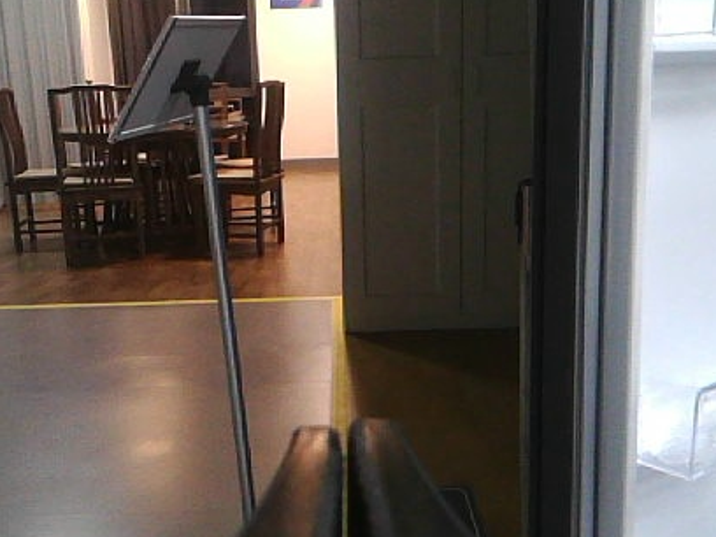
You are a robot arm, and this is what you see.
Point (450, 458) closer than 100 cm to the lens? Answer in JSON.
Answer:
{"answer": false}
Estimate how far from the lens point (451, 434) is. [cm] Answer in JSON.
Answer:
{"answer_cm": 262.2}
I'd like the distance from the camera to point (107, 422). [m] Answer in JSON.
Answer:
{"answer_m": 2.774}
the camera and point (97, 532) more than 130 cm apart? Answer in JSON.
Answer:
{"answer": true}
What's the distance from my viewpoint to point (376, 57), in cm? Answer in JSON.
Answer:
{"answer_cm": 352.2}
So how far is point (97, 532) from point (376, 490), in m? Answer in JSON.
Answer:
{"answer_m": 2.185}
